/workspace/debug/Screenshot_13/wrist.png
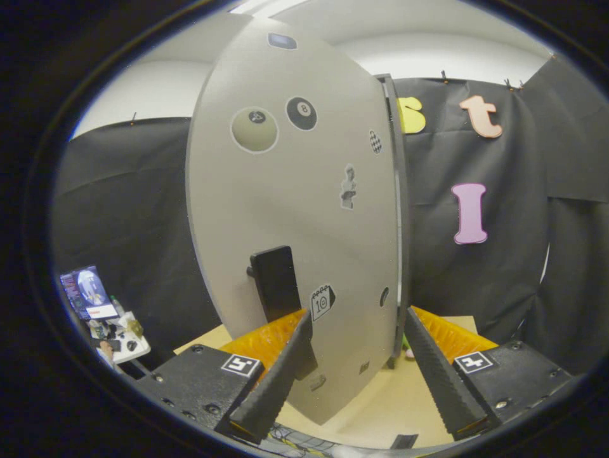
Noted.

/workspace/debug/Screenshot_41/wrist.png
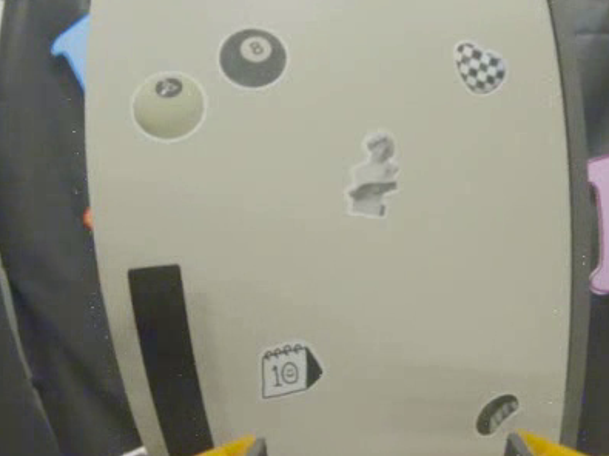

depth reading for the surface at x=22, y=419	99.8 cm
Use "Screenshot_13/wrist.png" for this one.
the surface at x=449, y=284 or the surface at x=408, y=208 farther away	The surface at x=449, y=284
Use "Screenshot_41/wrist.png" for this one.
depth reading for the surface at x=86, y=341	102.6 cm
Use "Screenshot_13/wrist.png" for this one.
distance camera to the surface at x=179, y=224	117.0 cm
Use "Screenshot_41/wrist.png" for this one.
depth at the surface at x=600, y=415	93.2 cm
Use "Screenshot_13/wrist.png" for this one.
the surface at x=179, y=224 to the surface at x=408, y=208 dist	132.3 cm
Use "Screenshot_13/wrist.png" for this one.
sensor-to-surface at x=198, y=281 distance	120.6 cm
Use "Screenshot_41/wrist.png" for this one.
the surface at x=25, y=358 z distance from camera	109.1 cm
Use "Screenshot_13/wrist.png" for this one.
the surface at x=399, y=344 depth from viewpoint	43.9 cm
